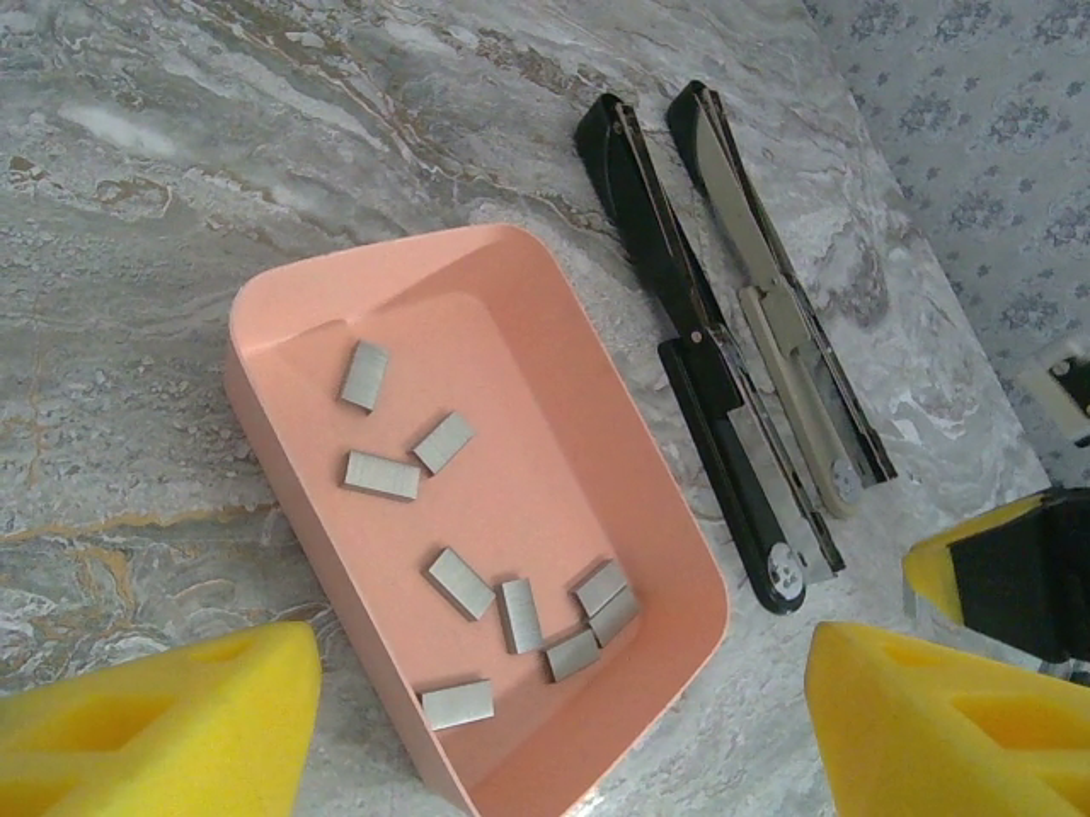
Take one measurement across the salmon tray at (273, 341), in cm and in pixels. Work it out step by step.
Actual span ~ 18.3 cm
Edge pixels: (351, 248), (615, 761)
Span in pixels = sqrt((615 - 351)**2 + (761 - 248)**2) = 577 px
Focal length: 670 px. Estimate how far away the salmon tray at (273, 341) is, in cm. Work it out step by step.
Distance = focal length * actual span / span in pixels = 670 * 18.3 / 577 = 21.2 cm
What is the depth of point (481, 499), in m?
0.258
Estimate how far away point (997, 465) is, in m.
0.572
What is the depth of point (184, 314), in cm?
21.9
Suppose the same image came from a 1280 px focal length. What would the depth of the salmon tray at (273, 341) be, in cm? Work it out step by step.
Distance = focal length * actual span / span in pixels = 1280 * 18.3 / 577 = 40.6 cm
